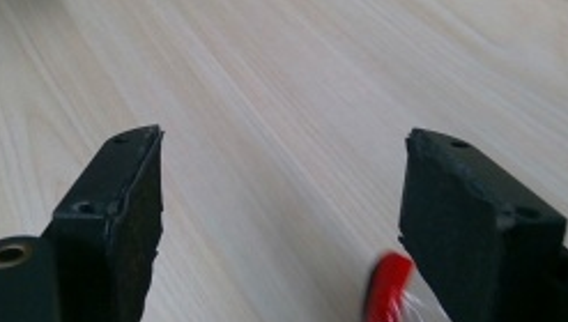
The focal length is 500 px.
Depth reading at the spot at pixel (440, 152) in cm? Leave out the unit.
9.2
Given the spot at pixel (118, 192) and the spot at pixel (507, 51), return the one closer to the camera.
spot at pixel (118, 192)
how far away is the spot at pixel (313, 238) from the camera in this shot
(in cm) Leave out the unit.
16.5
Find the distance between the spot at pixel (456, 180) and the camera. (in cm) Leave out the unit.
8.5
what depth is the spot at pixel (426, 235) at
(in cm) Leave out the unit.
9.6
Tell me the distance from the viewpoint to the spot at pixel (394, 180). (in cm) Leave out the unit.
17.0
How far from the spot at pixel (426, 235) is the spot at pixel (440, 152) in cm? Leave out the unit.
1.6
